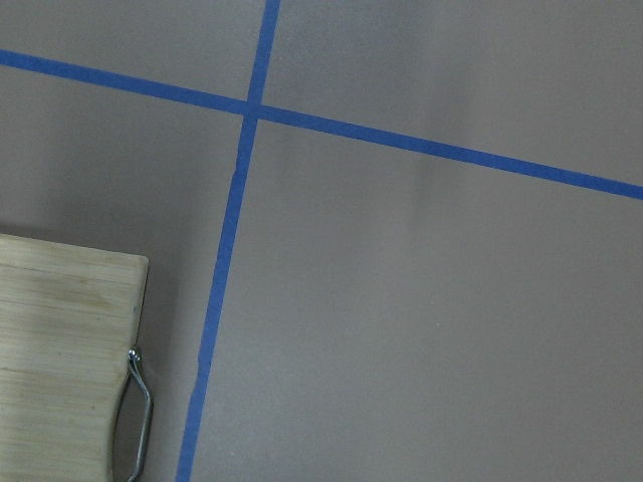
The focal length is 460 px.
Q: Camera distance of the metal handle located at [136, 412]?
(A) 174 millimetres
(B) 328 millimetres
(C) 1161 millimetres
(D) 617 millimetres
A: (B)
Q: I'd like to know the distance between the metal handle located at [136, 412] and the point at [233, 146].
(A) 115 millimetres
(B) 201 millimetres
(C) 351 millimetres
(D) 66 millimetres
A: (B)
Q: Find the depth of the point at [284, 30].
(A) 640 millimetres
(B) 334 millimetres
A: (B)
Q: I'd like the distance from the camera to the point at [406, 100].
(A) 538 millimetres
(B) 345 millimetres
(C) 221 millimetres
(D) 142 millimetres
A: (B)
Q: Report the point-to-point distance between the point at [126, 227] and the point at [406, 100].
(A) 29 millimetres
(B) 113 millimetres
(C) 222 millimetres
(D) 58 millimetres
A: (C)
